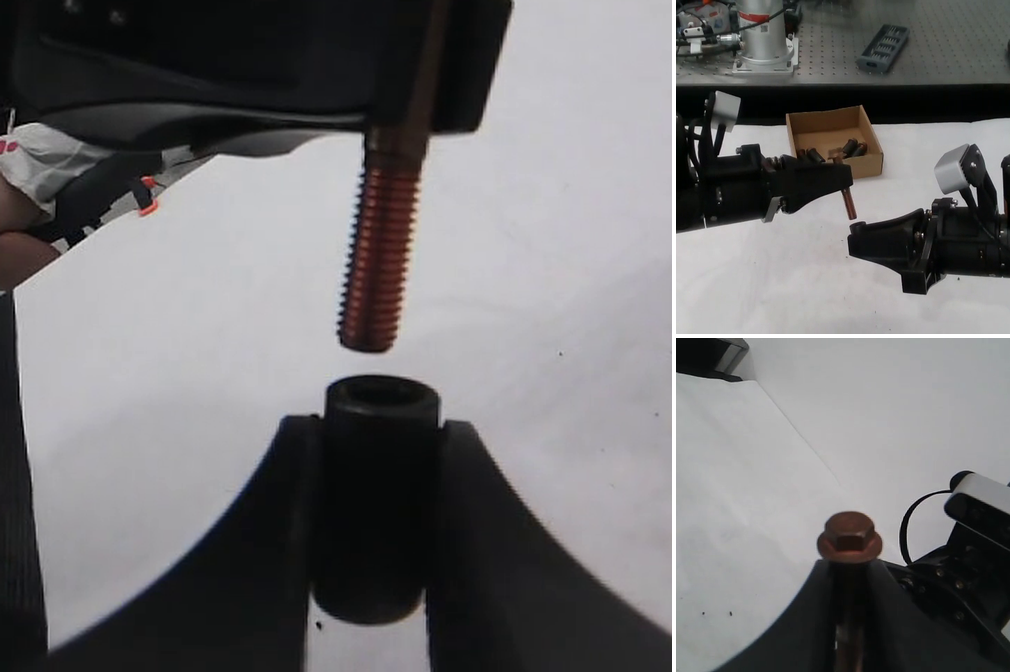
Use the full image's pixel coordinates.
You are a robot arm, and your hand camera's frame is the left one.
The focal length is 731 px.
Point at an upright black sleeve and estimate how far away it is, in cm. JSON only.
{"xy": [377, 495], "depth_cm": 10.6}
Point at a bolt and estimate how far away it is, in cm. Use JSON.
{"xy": [381, 261], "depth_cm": 10.8}
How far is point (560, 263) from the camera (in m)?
0.374
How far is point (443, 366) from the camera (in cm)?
35.8
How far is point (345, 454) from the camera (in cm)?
10.7
